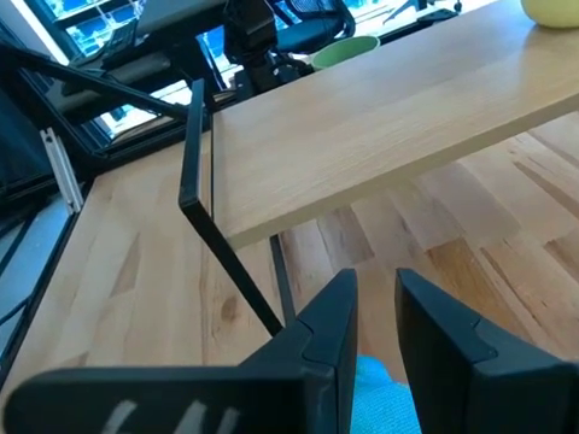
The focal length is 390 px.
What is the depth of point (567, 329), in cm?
28.2
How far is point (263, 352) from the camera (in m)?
0.062
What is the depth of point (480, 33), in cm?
33.8
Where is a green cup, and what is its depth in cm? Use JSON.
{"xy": [344, 50], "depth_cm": 52.3}
